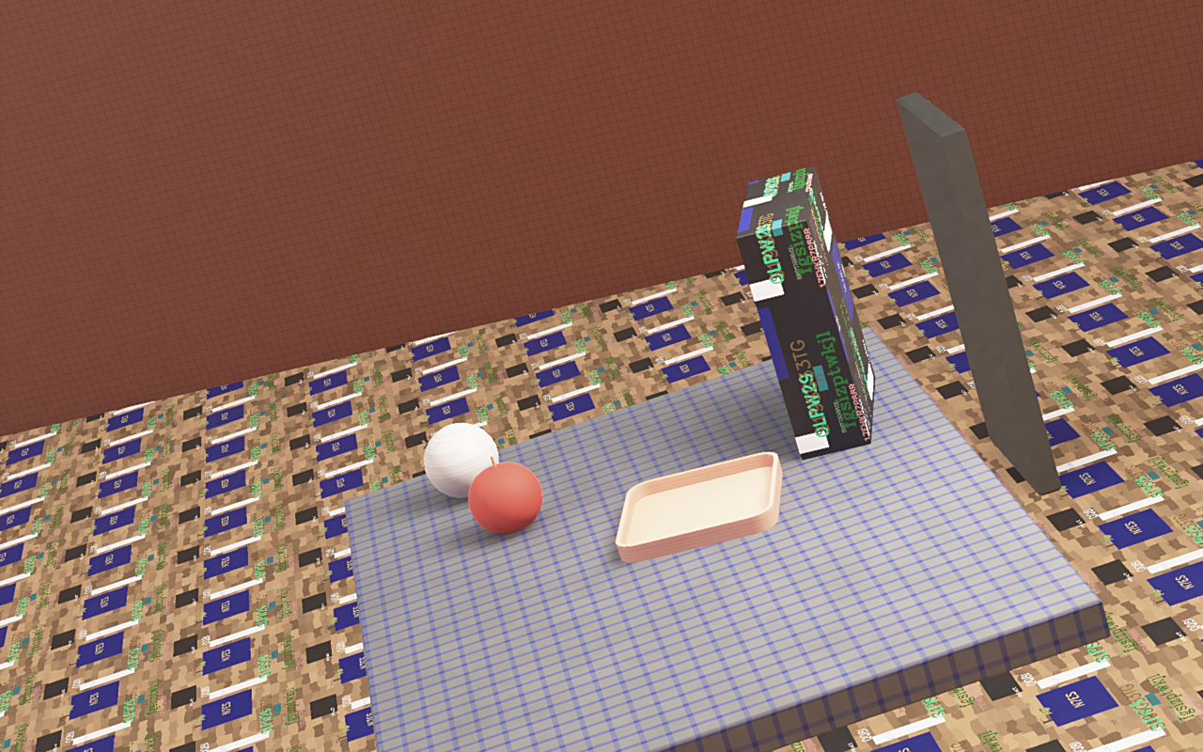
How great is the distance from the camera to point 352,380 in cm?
531.7

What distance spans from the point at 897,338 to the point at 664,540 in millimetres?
2392

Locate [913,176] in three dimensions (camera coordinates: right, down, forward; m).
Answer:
(0.563, -0.361, 5.140)

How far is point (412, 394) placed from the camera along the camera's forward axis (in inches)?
201.66

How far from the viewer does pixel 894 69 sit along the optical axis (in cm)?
507.4

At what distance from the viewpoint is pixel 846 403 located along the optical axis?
235.7 cm

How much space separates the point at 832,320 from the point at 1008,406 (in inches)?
60.78

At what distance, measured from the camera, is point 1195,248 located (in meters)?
4.592

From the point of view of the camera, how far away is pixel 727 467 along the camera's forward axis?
7.831ft

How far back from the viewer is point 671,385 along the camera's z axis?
4.731 m

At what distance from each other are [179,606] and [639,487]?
217.2cm

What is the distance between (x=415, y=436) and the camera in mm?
4885

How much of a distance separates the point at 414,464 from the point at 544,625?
100.31 inches

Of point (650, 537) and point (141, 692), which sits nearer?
point (650, 537)

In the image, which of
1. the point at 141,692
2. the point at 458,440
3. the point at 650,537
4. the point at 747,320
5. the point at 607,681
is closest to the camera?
the point at 607,681

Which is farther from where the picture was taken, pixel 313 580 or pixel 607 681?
pixel 313 580

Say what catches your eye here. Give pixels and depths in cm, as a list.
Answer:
- tray [700,508]: 233.9 cm
- ball [458,458]: 250.4 cm

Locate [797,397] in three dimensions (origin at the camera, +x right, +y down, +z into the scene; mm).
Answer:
(163, 18, 2360)
